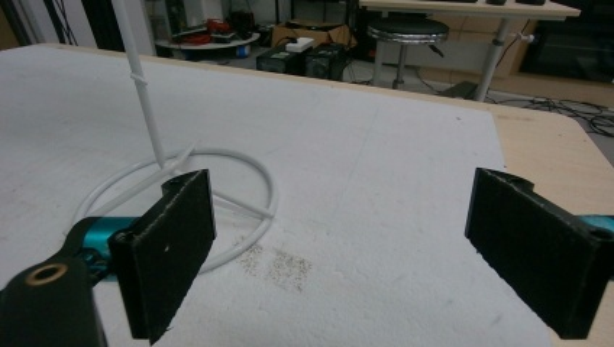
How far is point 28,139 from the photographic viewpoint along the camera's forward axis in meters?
0.30

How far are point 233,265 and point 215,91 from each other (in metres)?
0.28

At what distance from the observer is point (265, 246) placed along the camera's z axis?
19.0 centimetres

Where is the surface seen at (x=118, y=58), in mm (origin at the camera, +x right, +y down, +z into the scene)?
(-316, -196, 525)

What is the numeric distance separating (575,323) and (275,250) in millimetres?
143

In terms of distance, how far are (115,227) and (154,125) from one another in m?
0.14

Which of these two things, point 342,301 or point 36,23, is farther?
point 36,23

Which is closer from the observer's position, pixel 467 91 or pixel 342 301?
pixel 342 301

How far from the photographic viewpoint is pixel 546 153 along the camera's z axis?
11.89 inches

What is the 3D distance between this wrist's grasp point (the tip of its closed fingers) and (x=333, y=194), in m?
0.12

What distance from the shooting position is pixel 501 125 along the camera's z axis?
0.36 m

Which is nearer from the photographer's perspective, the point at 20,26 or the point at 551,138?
the point at 551,138

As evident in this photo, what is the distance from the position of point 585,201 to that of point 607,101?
2.50 meters

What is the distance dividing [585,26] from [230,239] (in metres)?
2.60

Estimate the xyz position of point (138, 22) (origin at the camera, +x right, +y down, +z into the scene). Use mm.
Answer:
(-1098, -999, 2046)

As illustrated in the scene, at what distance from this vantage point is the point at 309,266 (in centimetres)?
17.8

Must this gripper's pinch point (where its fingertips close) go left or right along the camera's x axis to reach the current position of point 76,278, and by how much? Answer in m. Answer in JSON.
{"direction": "left", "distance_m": 0.050}

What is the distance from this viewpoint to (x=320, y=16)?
111.24 inches

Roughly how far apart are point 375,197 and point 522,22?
2361 mm

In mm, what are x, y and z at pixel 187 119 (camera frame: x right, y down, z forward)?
(-127, -59, 336)

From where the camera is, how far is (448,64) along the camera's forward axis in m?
2.20

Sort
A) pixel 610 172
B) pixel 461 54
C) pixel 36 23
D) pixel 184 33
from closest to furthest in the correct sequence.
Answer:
1. pixel 610 172
2. pixel 36 23
3. pixel 461 54
4. pixel 184 33

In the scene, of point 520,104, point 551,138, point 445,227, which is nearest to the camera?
point 445,227

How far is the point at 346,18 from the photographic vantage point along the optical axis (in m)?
2.69

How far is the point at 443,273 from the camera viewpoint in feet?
0.57

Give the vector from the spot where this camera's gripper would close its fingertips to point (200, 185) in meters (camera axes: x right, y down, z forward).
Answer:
(-0.040, -0.005, -0.021)

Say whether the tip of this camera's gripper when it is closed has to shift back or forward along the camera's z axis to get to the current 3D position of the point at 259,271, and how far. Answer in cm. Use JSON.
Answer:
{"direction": "forward", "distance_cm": 6.3}
